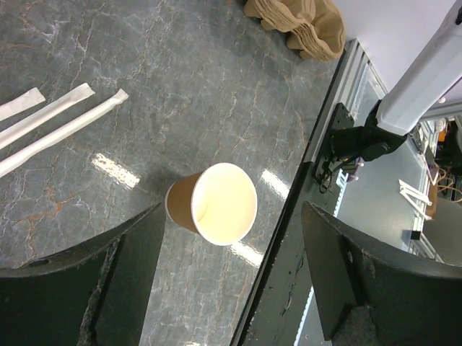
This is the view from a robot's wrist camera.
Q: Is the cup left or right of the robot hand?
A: left
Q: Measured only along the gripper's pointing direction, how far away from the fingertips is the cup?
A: ~13.4 cm
